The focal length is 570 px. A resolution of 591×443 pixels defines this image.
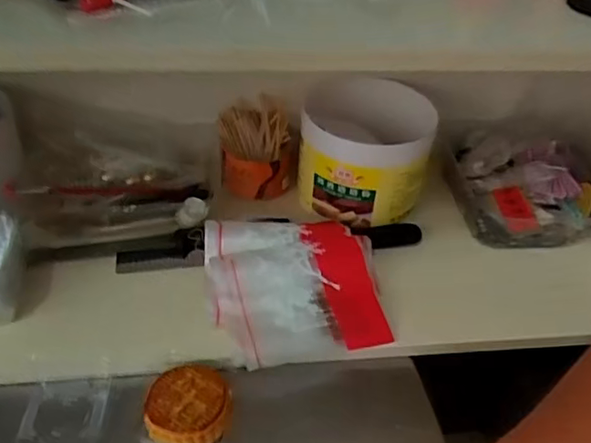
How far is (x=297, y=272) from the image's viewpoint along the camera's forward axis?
54.5 cm

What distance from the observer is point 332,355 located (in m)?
0.512

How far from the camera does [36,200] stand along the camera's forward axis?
573mm

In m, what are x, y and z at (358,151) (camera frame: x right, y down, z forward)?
(0.063, -0.070, 0.568)

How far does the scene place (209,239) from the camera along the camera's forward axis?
56.0cm

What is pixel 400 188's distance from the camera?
608 mm

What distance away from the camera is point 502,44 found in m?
0.503

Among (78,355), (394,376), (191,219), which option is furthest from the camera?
(191,219)

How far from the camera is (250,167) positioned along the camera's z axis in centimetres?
62.5

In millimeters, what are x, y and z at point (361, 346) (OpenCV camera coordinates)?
(60, 114, 517)

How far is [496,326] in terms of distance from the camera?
21.58 inches

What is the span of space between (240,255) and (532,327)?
0.951 feet

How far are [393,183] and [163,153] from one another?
0.264 metres

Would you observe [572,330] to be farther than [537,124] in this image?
No

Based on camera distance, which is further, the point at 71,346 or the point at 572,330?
the point at 572,330

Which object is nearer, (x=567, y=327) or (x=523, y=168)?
(x=567, y=327)

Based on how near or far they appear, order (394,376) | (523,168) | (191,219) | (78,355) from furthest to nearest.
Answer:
(523,168) → (191,219) → (394,376) → (78,355)

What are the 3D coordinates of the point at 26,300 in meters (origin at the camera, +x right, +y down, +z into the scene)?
(-0.247, 0.073, 0.523)

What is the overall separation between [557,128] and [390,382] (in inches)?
16.40

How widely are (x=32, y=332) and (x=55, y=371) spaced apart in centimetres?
4.3

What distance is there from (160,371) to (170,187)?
220mm

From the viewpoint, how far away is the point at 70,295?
540 millimetres

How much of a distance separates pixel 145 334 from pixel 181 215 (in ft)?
0.434
